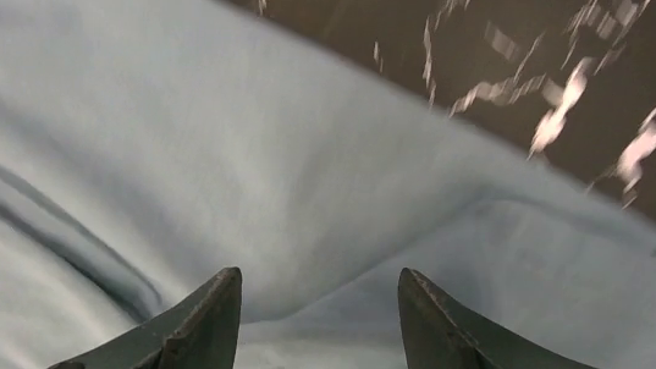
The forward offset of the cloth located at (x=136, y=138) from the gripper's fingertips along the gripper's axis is 7.5 centimetres.
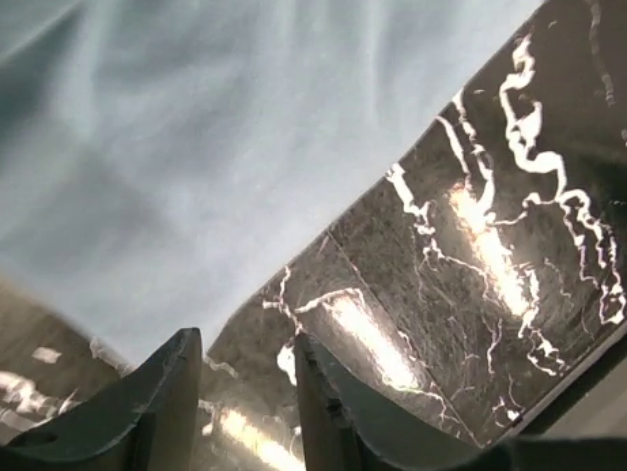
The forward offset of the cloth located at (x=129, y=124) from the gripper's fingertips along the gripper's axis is 7.7 centimetres.
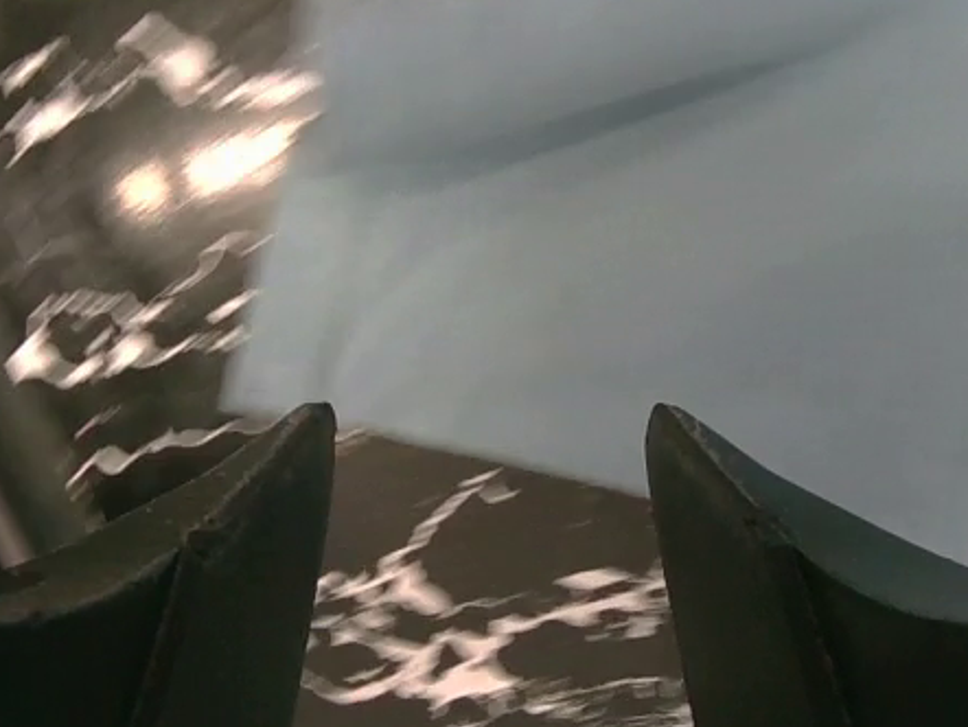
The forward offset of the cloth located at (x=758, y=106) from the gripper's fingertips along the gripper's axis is 9.5 centimetres.
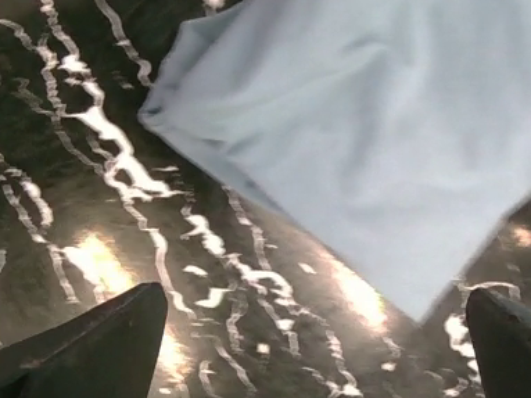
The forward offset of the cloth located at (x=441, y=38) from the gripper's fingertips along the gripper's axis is 19.2 centimetres.
